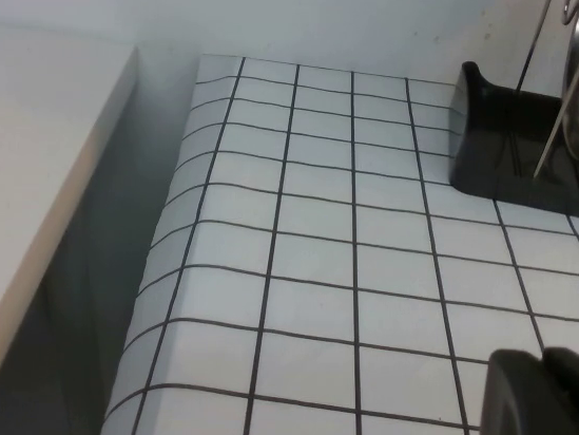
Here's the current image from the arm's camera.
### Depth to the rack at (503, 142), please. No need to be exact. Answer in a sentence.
In camera coordinates, the rack at (503, 142) has a depth of 0.54m.

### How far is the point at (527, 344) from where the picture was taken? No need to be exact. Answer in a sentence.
The photo places the point at (527, 344) at a depth of 0.35m.

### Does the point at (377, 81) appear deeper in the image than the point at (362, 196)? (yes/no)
Yes

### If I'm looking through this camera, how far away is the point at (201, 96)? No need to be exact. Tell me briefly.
The depth at the point at (201, 96) is 0.54m.

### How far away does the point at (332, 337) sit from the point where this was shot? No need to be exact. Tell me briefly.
The point at (332, 337) sits 0.34m from the camera.

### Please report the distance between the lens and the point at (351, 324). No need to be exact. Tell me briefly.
The depth of the point at (351, 324) is 0.35m.

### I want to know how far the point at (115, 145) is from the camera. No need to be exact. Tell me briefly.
The point at (115, 145) lies at roughly 0.66m from the camera.

